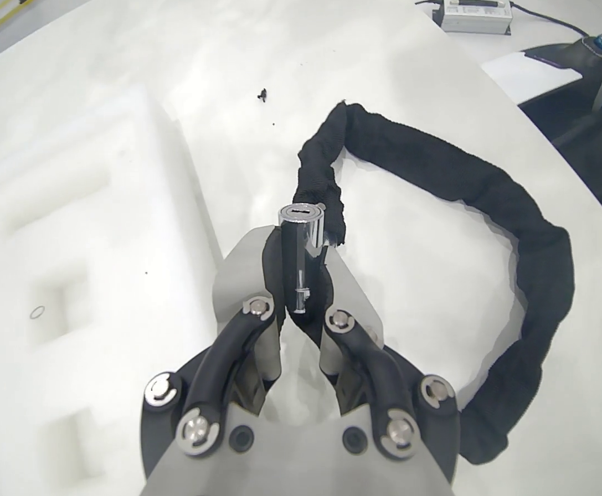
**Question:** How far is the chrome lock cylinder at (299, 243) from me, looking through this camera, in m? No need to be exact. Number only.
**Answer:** 0.11

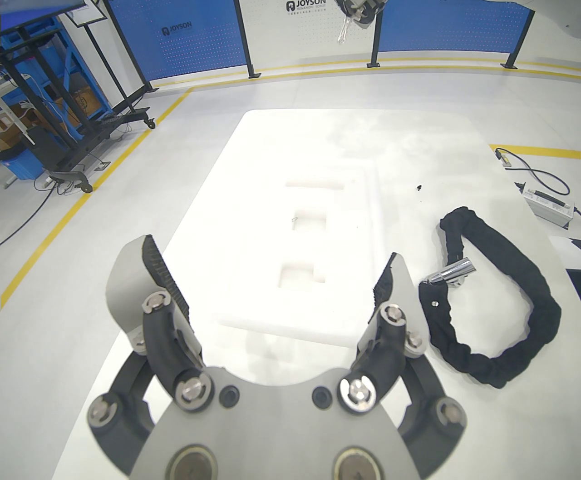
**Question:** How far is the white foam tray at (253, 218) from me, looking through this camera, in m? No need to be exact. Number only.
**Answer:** 0.33

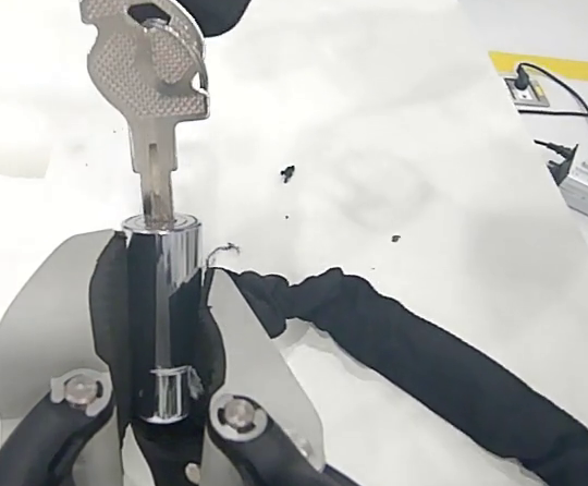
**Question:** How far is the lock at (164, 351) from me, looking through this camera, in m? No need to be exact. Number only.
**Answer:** 0.11

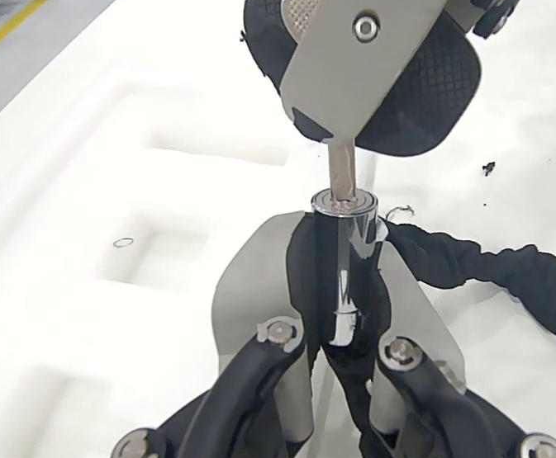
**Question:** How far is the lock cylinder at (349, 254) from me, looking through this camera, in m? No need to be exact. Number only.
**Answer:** 0.11

